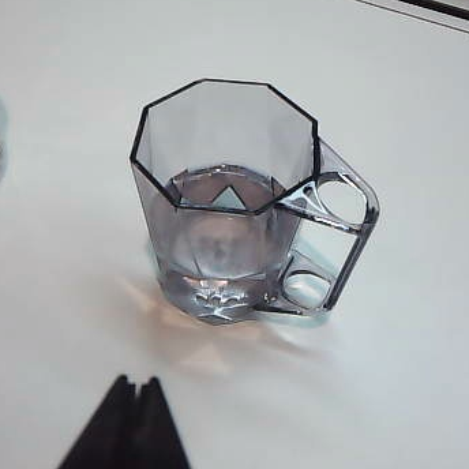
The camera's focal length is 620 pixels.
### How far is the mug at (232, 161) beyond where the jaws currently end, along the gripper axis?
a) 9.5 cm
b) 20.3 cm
b

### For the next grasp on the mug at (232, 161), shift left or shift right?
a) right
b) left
a

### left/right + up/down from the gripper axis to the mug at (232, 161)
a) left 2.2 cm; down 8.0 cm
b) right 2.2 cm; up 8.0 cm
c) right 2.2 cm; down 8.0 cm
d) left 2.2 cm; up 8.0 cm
c

